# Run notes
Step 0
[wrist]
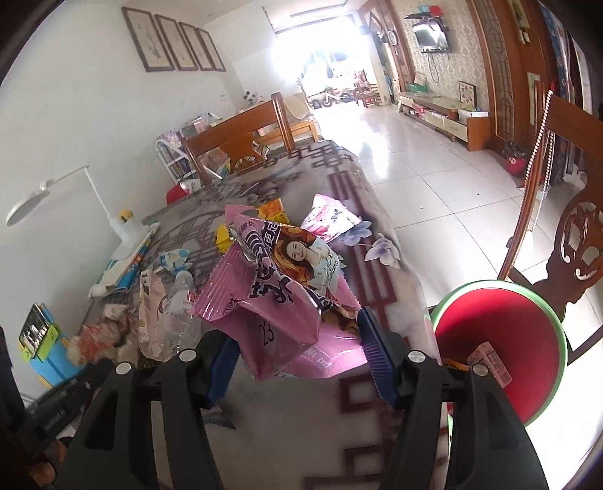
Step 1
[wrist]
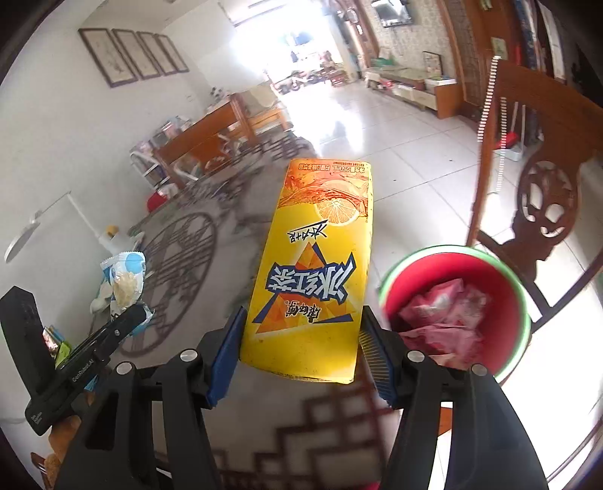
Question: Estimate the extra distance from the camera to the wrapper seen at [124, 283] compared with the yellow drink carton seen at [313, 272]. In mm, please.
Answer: 66 millimetres

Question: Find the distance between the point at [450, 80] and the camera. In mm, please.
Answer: 1484 millimetres

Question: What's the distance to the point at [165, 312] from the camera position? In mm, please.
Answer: 400 millimetres

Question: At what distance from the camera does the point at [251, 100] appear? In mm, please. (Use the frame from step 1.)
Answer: 2713 millimetres

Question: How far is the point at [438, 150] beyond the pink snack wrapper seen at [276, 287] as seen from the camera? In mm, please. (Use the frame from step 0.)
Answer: 1828 millimetres

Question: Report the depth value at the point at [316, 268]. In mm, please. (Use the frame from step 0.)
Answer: 128 millimetres

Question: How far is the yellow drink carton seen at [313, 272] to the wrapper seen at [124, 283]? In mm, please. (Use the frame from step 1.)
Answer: 195 millimetres

